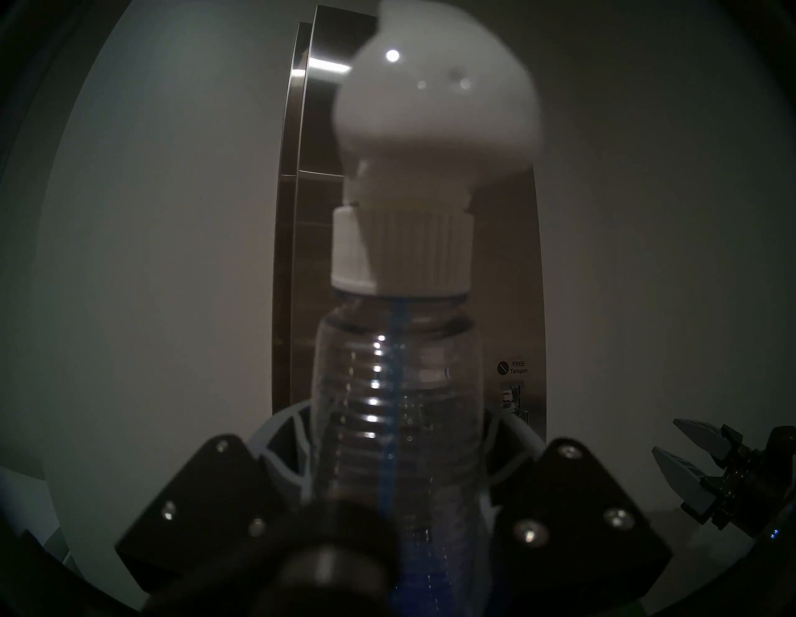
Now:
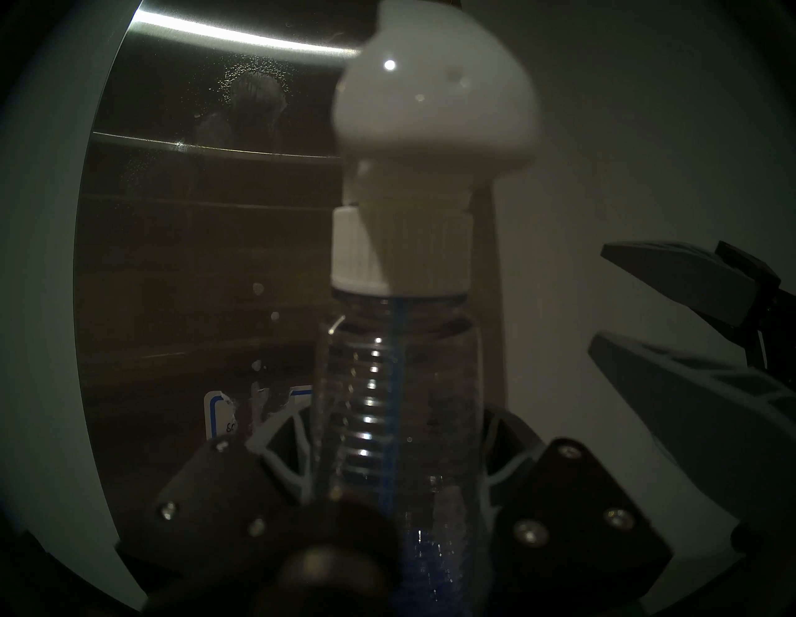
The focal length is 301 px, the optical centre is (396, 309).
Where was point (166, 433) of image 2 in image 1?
hidden
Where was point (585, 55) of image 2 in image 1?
[605, 114]
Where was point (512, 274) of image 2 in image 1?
[548, 280]
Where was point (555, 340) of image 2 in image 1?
[578, 331]
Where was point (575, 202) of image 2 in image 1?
[593, 230]
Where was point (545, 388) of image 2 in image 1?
[571, 366]
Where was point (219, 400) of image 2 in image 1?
hidden
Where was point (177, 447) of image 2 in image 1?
hidden
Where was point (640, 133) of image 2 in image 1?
[645, 178]
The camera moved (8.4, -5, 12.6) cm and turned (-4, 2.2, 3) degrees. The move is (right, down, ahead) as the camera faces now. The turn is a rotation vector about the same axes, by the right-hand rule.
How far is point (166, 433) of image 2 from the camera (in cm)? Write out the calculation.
Match in image 1: hidden, so can't triangulate
Estimated depth ≈ 16.1 cm
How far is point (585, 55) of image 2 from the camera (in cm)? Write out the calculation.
Match in image 1: (605, 114)
Lens distortion: too large to triangulate
Estimated depth ≈ 39.4 cm
